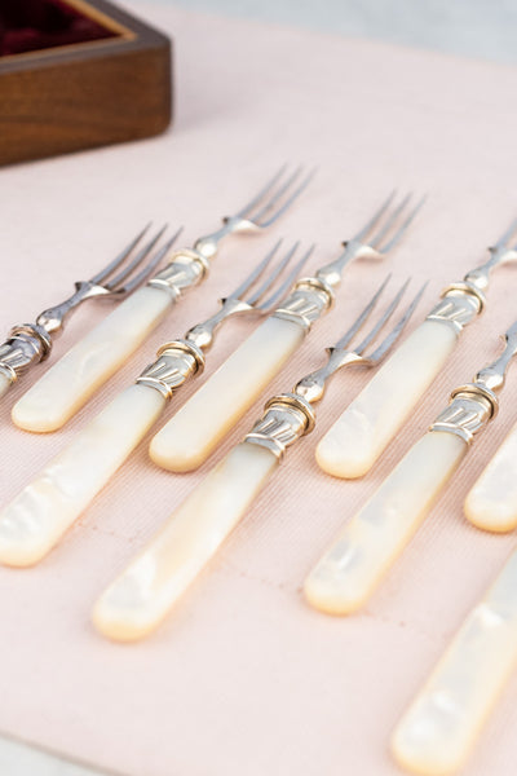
**Before I do anything, I need to know how wide the fork tine seen at (x=397, y=329) is. (in meters) Answer in a sentence.**
I'd say 0.003 m.

**Roughly how far is the fork seen at (x=230, y=490) from the fork tine seen at (x=397, y=329) in the actual scene? (in meters) Answer in a sentence.**
That's roughly 0.105 m.

**Estimate how far from the lens the fork tine seen at (x=397, y=329) is. (in meters) Tell me briefly.**
Looks like 0.496 m.

**What distance is the fork seen at (x=230, y=490) from the camera at? (in meters) Tell me briefly.**
0.415 m.

